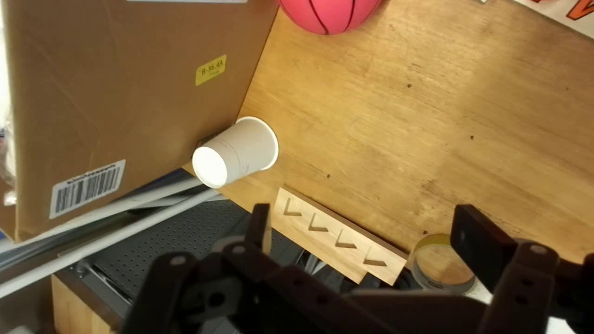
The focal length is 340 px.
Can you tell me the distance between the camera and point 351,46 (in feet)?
1.37

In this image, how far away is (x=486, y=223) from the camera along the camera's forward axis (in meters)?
0.14

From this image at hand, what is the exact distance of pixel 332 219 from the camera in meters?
0.51

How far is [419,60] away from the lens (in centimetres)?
38.6

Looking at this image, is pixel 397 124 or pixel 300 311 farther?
pixel 397 124

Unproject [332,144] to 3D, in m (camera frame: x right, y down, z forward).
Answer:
(0.048, -0.034, 0.479)

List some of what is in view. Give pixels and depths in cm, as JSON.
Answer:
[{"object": "slotted wooden strip", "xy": [334, 232], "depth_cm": 51.3}]

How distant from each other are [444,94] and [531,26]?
9.8 cm

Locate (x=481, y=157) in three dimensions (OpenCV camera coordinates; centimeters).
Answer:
(21.1, -1.3, 39.3)

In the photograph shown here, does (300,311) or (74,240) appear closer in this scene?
(300,311)

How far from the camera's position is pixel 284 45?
17.99 inches

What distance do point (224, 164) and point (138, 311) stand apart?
0.37 meters

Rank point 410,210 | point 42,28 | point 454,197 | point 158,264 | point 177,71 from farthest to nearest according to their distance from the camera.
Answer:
point 410,210 > point 454,197 > point 177,71 > point 42,28 > point 158,264

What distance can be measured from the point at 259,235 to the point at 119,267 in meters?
1.32

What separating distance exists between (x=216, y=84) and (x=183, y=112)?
56mm

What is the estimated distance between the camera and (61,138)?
27.3 cm

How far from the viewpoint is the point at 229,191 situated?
61.4 centimetres

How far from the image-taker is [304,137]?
0.50m
